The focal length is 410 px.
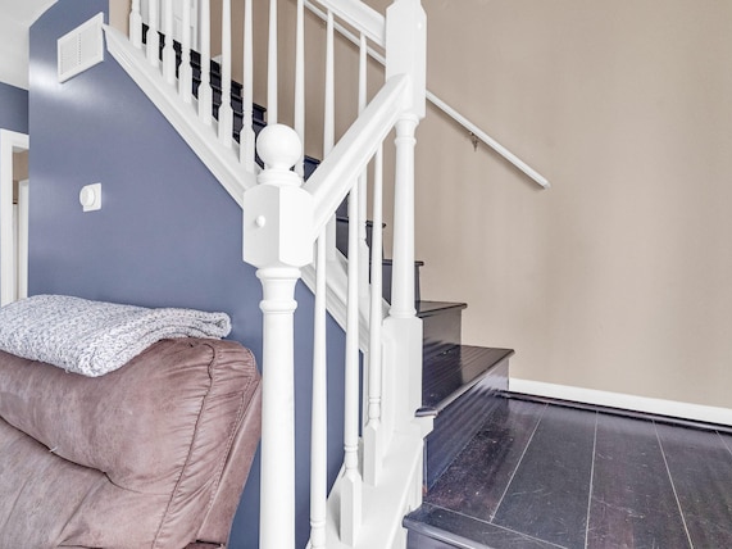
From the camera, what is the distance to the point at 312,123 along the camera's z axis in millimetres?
2430

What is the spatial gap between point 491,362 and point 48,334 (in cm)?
134

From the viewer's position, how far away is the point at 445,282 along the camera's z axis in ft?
6.32

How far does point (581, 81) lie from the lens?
5.40 ft

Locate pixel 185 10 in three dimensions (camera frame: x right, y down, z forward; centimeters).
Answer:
(-59, -87, 138)

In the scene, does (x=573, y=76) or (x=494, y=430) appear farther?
(x=573, y=76)

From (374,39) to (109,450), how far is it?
3.85 feet

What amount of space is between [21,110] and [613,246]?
157 inches

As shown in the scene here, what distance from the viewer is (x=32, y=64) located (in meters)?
1.99

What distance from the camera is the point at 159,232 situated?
1.40m

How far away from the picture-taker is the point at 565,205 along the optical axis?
167cm

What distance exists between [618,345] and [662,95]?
3.12 feet

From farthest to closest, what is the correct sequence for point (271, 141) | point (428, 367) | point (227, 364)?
point (428, 367) > point (227, 364) > point (271, 141)

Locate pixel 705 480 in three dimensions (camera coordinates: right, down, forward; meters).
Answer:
(0.89, 0.54, 1.06)

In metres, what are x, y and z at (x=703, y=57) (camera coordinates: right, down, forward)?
(1.21, -0.78, 1.44)

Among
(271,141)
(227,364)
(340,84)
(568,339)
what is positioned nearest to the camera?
(271,141)

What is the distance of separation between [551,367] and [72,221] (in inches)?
81.1

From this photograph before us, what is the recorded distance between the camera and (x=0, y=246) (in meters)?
2.90

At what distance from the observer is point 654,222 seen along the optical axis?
4.97 ft

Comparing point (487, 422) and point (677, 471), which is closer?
point (677, 471)

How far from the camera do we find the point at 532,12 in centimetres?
175

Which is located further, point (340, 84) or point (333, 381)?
point (340, 84)

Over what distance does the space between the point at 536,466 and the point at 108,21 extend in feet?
6.94
